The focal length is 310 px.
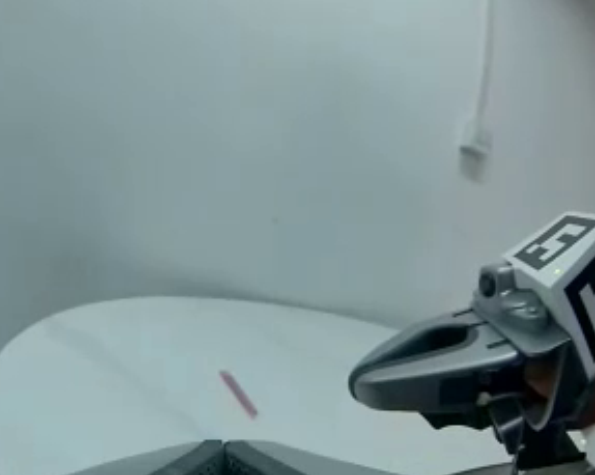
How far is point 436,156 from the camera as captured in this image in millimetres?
911

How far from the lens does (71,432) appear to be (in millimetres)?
239

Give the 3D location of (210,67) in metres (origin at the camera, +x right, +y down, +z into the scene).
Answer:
(-0.187, -0.411, 0.698)

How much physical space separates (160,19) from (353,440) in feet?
3.064

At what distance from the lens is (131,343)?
1.484 feet

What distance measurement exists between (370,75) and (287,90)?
229 millimetres

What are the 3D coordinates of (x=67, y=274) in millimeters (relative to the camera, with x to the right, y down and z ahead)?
(-591, 82, 665)

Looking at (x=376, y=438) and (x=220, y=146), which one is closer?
(x=376, y=438)

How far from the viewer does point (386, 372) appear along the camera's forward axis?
0.190 metres

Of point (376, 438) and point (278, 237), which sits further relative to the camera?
point (278, 237)

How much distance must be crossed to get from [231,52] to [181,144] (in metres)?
0.252

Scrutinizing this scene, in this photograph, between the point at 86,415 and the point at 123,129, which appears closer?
the point at 86,415

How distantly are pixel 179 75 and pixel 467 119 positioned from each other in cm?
80.8

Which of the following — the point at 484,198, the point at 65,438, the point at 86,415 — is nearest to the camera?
the point at 65,438

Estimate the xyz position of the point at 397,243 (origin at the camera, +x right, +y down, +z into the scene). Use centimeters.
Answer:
(28.5, 1.4, 92.2)

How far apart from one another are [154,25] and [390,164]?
2.258 feet

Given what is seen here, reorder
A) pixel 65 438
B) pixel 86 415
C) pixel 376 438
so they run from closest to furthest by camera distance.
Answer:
pixel 65 438, pixel 86 415, pixel 376 438

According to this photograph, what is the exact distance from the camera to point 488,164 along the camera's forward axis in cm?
97.2

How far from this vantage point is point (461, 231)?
0.983 meters

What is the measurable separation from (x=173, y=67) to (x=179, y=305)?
56.6 cm

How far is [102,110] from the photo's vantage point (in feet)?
2.092

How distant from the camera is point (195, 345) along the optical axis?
515mm

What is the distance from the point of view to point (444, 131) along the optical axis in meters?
0.907
